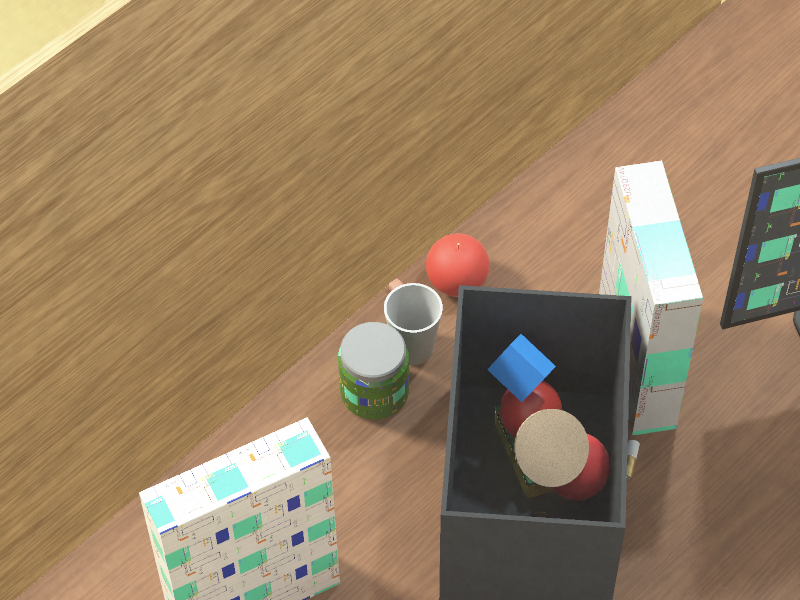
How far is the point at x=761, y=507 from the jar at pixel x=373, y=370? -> Roughly 0.5 meters.
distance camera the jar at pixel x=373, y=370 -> The jar at pixel x=373, y=370 sits about 2.5 meters away.
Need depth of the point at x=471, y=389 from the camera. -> Looks like 2.6 meters.
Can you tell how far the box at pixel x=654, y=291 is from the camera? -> Looks like 2.3 meters.
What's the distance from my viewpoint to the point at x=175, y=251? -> 2.8 meters or so.
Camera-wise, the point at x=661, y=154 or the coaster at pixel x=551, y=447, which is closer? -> The coaster at pixel x=551, y=447.
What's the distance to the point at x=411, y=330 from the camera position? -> About 2.5 meters.
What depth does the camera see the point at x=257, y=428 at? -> About 2.6 meters.
